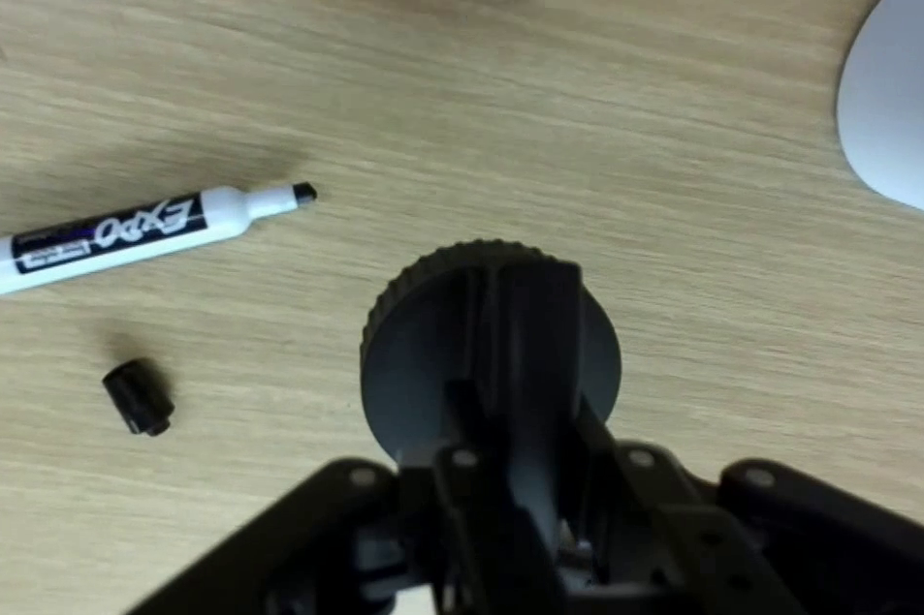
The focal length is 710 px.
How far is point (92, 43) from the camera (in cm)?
22.4
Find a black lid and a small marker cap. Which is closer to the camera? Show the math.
Black lid: at (412, 358), depth: about 16.8 cm
Small marker cap: at (139, 396), depth: about 26.7 cm
Depths: 16.8 < 26.7
Closer: black lid
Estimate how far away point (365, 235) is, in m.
0.26
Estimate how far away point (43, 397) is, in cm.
28.0
